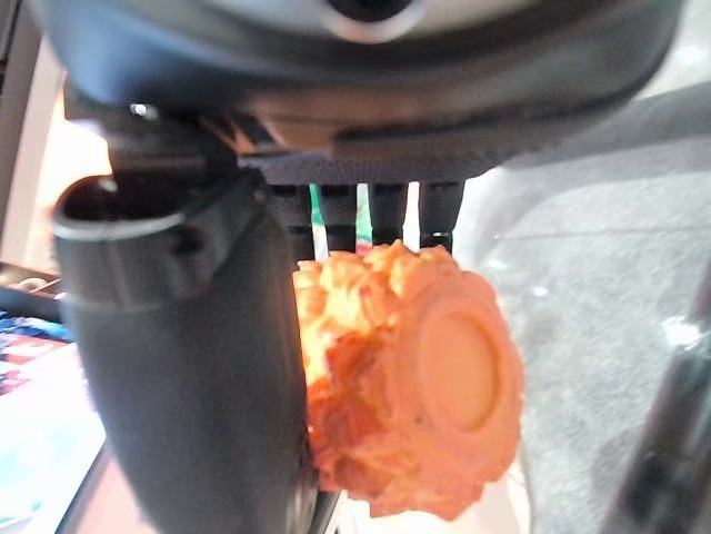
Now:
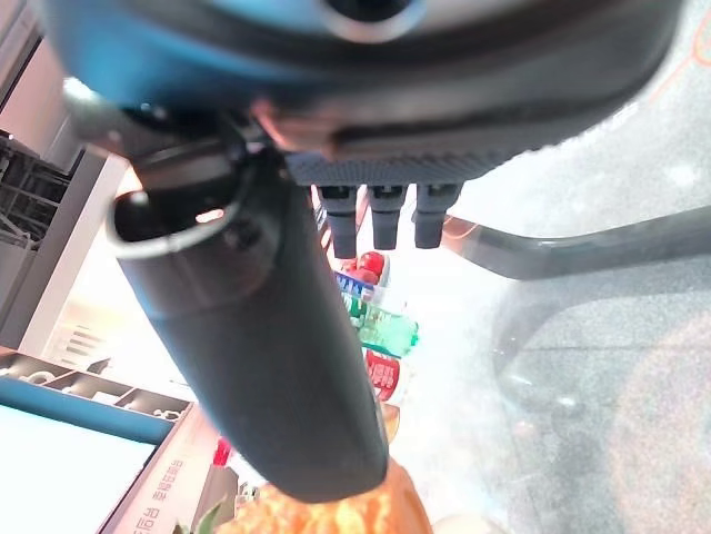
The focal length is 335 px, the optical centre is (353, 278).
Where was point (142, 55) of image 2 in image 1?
on the gripper
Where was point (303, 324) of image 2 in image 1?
on the gripper
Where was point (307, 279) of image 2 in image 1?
on the gripper
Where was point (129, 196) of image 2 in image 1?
on the gripper
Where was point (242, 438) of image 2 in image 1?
on the gripper
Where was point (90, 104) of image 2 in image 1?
on the gripper
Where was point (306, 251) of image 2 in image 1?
on the gripper
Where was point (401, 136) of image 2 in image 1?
on the gripper
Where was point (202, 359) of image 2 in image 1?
on the gripper
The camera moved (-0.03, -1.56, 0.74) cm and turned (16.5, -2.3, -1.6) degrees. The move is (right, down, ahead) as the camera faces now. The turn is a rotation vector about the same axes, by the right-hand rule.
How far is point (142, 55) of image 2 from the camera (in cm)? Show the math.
Match in image 1: it moves with the camera, so can't triangulate
Depth by eye ≈ 3.9 cm
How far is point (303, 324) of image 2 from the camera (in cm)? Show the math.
Match in image 1: it moves with the camera, so can't triangulate
Depth by eye ≈ 6.4 cm
